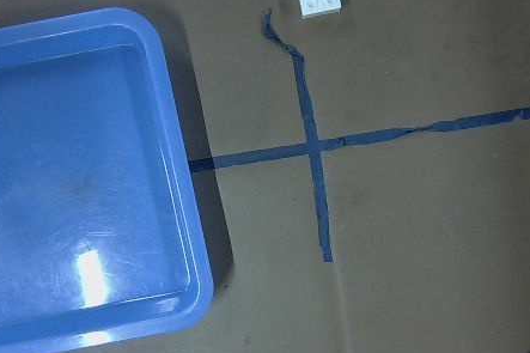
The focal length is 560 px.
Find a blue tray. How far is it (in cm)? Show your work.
Position in the image: (65, 244)
Opposite edges: (12, 26), (73, 348)
Size in pixels = √((73 − 12)² + (348 − 26)²) = 328 px
True size ≈ 26.1 cm
Distance from the camera = focal length × true size / size in pixels = 560 × 26.1 / 328 = 44.6 cm
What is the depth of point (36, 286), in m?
0.48
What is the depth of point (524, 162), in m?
0.48
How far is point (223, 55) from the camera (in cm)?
46.2
